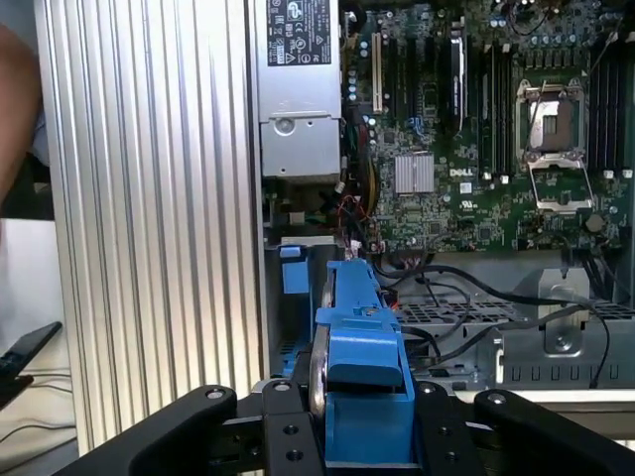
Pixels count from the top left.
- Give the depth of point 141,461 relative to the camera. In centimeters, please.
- 7.6 cm
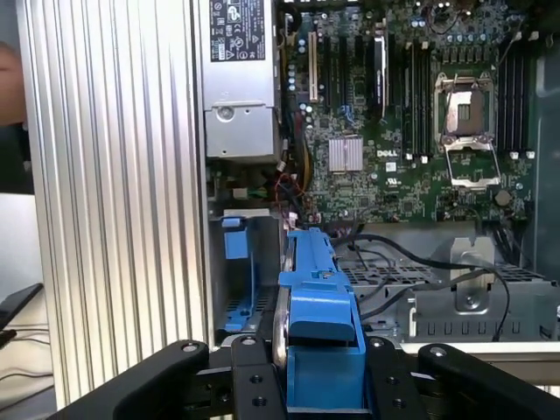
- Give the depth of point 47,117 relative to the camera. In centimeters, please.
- 49.4 cm
